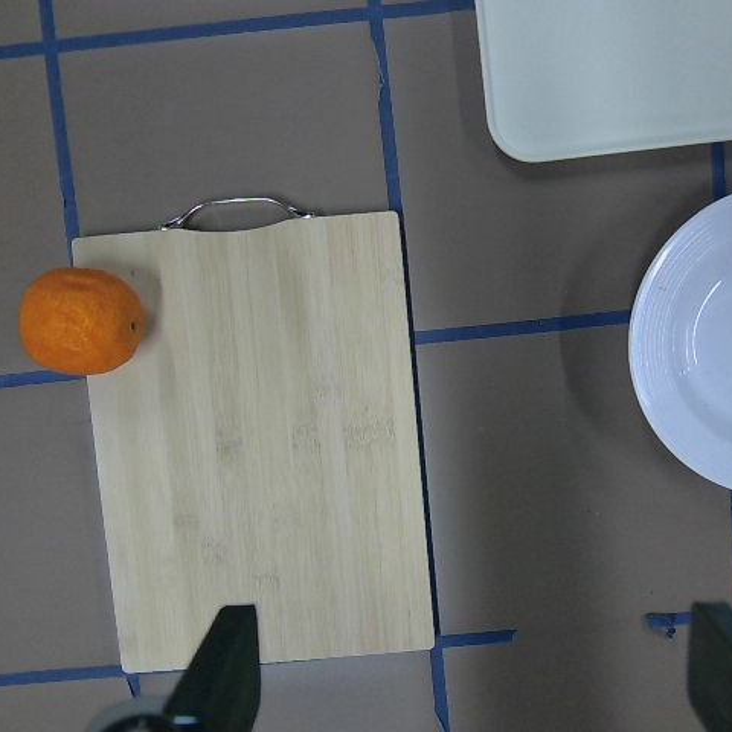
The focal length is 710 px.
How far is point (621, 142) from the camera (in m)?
0.521
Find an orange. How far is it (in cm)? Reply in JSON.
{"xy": [81, 316], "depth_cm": 45.2}
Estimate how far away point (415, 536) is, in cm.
53.9
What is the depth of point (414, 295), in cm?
53.1
